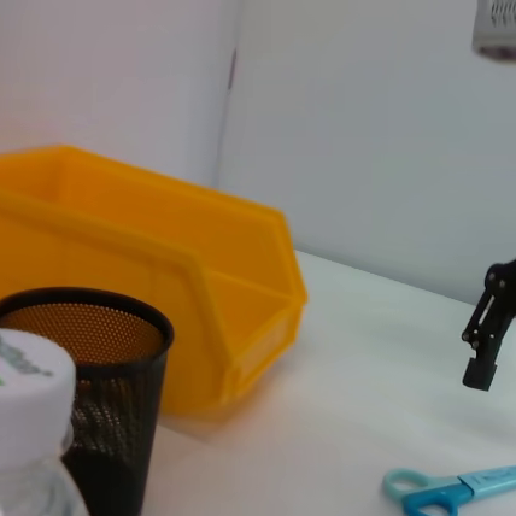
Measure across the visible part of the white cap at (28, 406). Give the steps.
True span ≈ 3.0 cm
Edges: (28, 334), (28, 463)
Span in pixels = 463 - 334 = 129 px
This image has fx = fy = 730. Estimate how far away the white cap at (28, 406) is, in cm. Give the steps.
Depth = focal length * true span / span in pixels = 730 * 3.0 / 129 = 17.0 cm
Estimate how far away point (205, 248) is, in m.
0.561
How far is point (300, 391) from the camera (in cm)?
55.4
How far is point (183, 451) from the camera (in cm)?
44.8
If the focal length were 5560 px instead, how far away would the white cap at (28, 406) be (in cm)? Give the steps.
Depth = focal length * true span / span in pixels = 5560 * 3.0 / 129 = 129.3 cm
